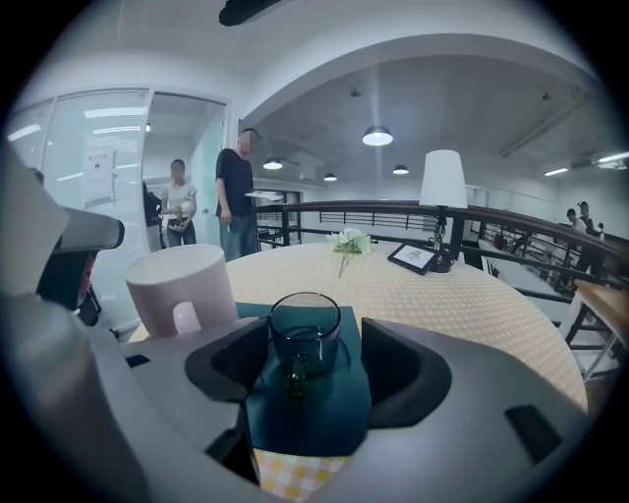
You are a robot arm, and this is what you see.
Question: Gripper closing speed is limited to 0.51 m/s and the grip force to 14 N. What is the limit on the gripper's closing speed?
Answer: 0.51 m/s

Question: From where this photo was taken, how far away is the white-shaded lamp seen at x=443, y=181? Roughly is fine.
Answer: around 332 mm

Question: Check whether the distance from the camera to the dark railing seen at x=316, y=207 is below 2000 mm. Write 1 for yes and 0 for no.
Answer: 1

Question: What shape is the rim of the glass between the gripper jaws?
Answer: Round

Question: Are the camera and the pale rounded mug seen at x=181, y=286 less than 200 mm apart? Write 1 for yes and 0 for no.
Answer: 1

Question: what is distance between the white-shaded lamp seen at x=443, y=181 and the point seen at x=349, y=242
Roughly is fine.
Answer: around 389 mm

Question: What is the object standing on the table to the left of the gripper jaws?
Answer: A pale mug

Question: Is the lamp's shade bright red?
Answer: No, the lamp's shade is white.

